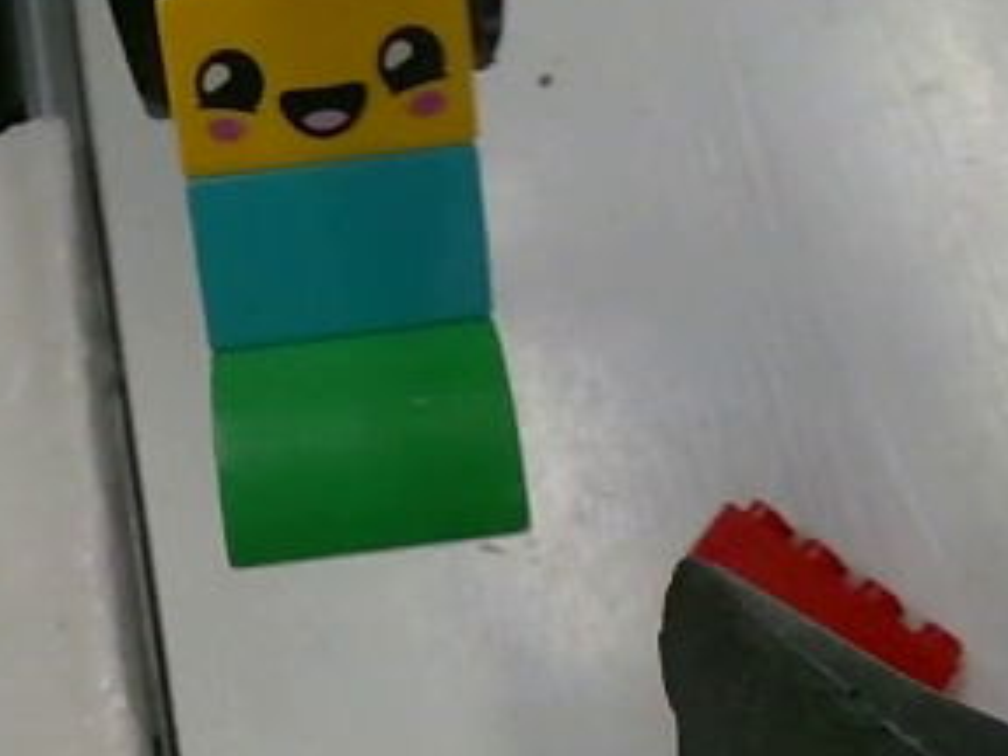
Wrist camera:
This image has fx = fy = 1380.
Prompt: Sliding the red lego located at (750, 540) straight sideways in the image until it meets the green brick located at (376, 442), which direction would it travel: right or left? Return JSON.
Response: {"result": "left"}

Prompt: Looking from the camera, where would a wedge on the red lego located at (750, 540) stop it from drifting sideways into the green brick located at (376, 442), right or left? Return JSON.
Response: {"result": "left"}

Prompt: If they were exactly equal in size, which would fill more of the frame: the red lego located at (750, 540) or the green brick located at (376, 442)? Return JSON.
Response: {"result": "the green brick"}

Prompt: In a camera coordinate system whose z axis points into the scene, would the green brick located at (376, 442) sit at a higher z than the red lego located at (750, 540)? Return JSON.
Response: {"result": "no"}

